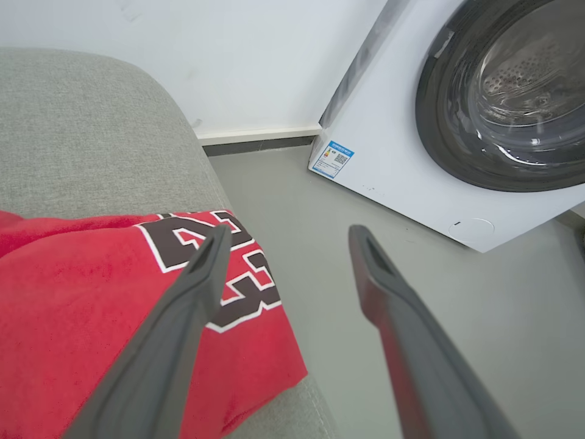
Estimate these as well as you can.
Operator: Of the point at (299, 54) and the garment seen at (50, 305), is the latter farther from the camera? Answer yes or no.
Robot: no
